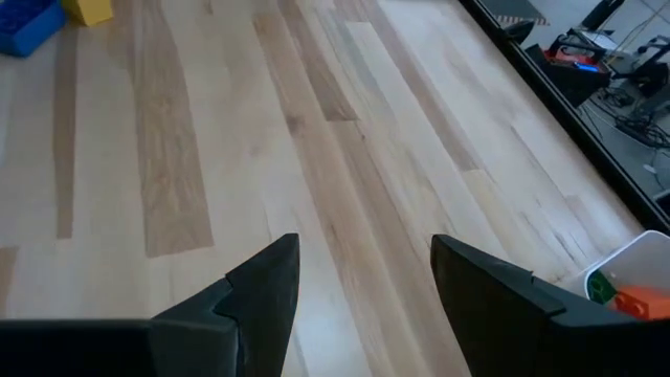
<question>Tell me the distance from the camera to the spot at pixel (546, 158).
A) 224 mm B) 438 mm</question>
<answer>B) 438 mm</answer>
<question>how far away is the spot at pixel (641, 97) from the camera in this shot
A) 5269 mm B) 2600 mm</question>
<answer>B) 2600 mm</answer>
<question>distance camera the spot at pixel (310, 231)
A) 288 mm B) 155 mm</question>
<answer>A) 288 mm</answer>
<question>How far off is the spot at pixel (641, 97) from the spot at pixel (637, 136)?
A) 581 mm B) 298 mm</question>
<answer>A) 581 mm</answer>
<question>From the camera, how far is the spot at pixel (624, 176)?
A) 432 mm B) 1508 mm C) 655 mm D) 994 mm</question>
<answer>A) 432 mm</answer>
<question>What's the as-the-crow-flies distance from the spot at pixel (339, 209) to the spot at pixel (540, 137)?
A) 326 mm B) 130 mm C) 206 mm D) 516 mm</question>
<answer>A) 326 mm</answer>
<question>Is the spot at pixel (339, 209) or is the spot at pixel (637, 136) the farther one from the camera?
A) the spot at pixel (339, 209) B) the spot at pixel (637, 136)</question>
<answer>B) the spot at pixel (637, 136)</answer>
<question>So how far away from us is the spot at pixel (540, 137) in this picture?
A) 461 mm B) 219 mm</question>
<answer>A) 461 mm</answer>
